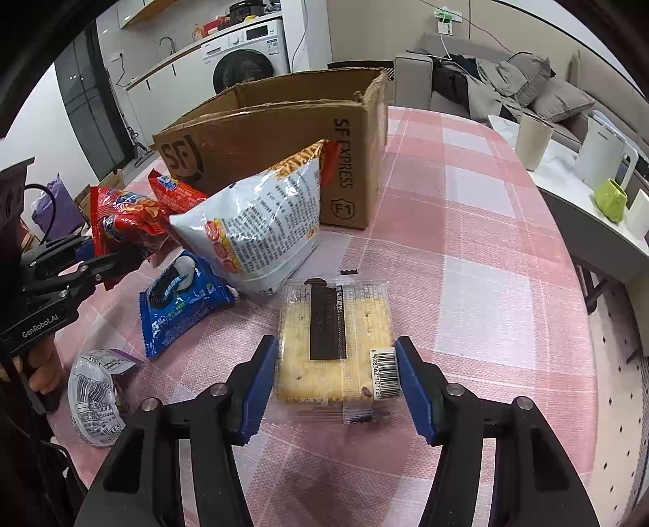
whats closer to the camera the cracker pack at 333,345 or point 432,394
point 432,394
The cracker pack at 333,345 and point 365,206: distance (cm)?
11.6 centimetres
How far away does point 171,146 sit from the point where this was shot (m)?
0.178 metres
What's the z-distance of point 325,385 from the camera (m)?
0.115 metres
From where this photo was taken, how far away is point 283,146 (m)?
0.161 metres
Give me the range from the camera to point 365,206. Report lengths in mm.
192 millimetres
